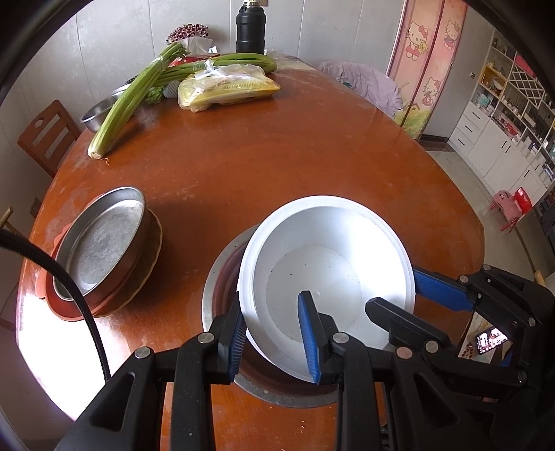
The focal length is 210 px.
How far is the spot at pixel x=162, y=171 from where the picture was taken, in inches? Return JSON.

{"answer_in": 10.4}

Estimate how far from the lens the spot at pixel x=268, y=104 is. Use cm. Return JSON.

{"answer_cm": 38.4}

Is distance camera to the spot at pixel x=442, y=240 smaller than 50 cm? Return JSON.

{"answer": true}

